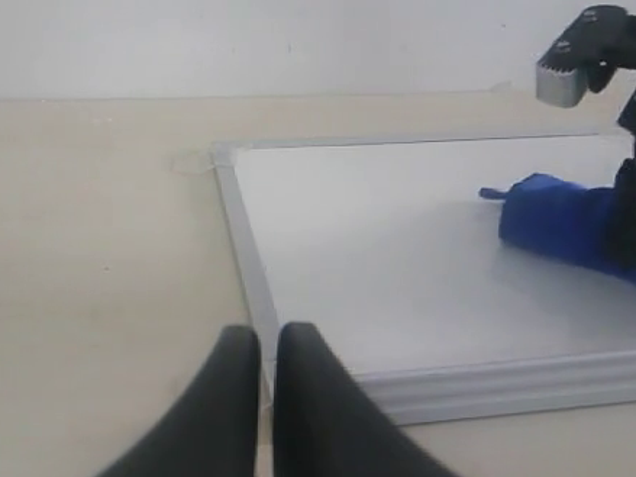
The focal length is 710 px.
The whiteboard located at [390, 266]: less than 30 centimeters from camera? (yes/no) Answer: No.
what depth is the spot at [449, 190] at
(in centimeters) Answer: 54.5
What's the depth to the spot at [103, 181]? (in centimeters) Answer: 53.4
